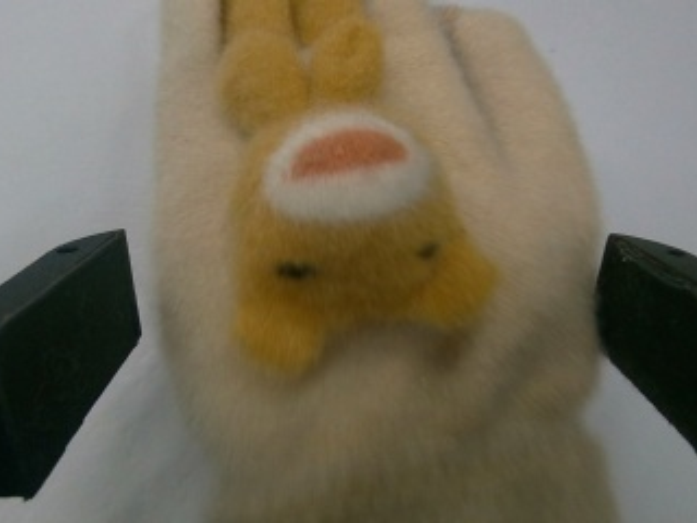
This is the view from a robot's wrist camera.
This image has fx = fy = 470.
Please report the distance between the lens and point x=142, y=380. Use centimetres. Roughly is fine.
11 cm
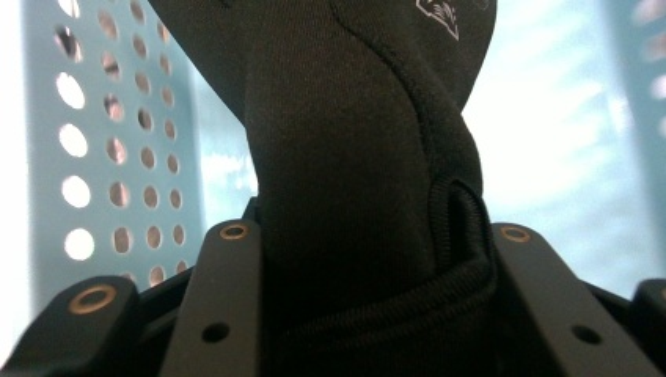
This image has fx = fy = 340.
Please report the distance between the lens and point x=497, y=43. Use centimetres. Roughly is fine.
15 cm
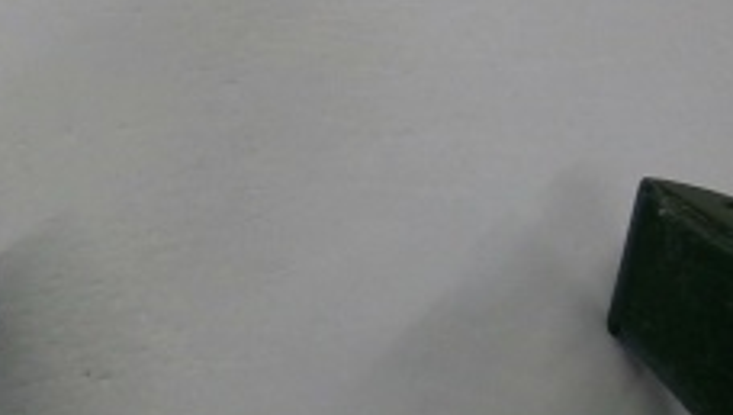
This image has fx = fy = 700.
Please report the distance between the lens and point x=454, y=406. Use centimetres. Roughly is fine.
10 cm
